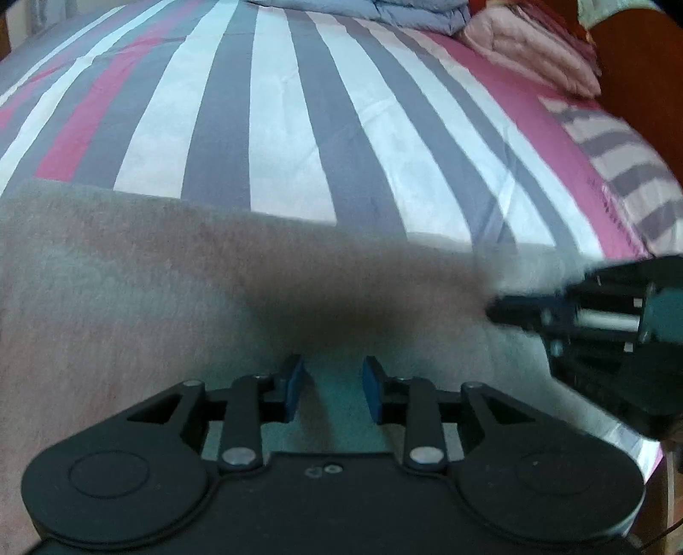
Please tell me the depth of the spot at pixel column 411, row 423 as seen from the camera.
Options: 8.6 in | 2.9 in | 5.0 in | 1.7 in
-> 2.9 in
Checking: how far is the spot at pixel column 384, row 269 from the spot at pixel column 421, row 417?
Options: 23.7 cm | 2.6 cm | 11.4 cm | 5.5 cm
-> 11.4 cm
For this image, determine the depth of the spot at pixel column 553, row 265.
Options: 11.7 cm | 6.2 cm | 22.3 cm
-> 22.3 cm
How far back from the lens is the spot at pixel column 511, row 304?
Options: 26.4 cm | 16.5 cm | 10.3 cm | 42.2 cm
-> 16.5 cm
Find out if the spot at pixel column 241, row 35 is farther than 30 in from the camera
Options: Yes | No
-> No
